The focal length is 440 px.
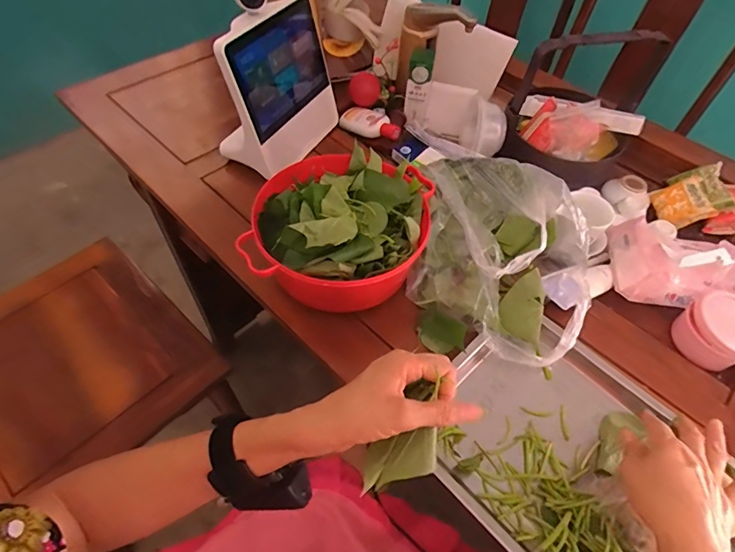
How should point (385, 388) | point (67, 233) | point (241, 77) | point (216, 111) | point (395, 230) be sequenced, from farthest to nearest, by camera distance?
point (67, 233) → point (216, 111) → point (241, 77) → point (395, 230) → point (385, 388)

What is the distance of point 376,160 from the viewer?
576mm

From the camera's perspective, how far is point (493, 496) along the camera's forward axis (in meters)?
0.436

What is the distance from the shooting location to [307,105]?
2.360 ft

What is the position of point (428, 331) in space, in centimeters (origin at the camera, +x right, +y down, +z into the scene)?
(7.5, 6.9, 54.2)

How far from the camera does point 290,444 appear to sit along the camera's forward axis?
34.0 centimetres

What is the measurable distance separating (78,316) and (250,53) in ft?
1.964

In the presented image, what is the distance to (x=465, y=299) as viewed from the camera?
1.724 feet

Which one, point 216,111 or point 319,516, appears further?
point 216,111

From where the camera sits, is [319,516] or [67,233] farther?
[67,233]

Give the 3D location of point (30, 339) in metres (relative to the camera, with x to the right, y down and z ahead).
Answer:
(-0.622, 0.117, 0.814)

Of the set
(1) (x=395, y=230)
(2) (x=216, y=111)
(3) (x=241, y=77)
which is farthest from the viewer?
(2) (x=216, y=111)

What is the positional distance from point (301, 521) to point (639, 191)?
2.414 ft

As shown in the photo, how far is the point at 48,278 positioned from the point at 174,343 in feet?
0.908

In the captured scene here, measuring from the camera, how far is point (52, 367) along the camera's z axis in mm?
822

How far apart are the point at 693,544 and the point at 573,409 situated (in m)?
0.204

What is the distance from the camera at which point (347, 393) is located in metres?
0.348

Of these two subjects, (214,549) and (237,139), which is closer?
(214,549)

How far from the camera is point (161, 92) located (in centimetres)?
90.8

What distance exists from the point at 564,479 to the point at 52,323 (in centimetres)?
88.3

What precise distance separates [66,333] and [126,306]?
11.1cm

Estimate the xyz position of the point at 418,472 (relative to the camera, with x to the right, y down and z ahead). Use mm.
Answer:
(38, 146, 329)

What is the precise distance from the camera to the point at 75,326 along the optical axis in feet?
2.744
